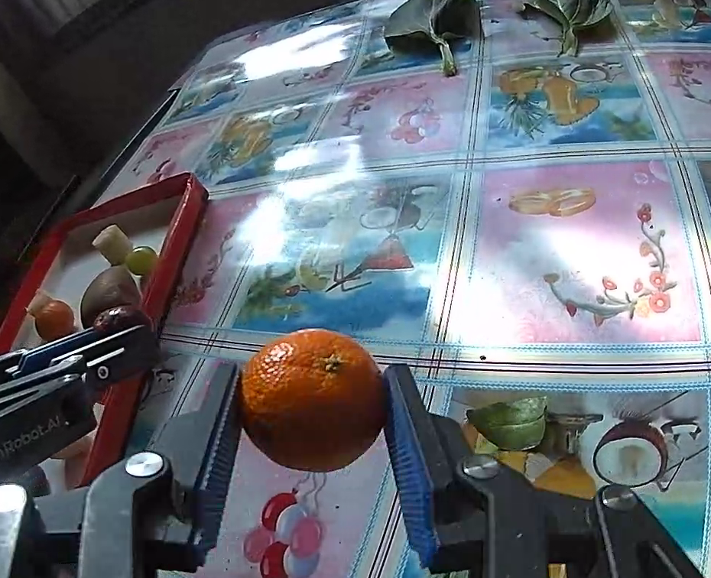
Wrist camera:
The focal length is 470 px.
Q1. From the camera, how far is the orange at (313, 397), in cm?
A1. 11.0

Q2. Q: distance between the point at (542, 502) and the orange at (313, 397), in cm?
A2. 5.9

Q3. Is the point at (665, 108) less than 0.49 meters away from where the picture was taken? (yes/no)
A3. Yes

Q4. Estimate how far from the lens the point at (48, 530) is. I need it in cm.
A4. 5.9

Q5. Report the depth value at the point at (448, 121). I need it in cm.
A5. 34.1

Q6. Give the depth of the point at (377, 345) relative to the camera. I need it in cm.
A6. 24.5

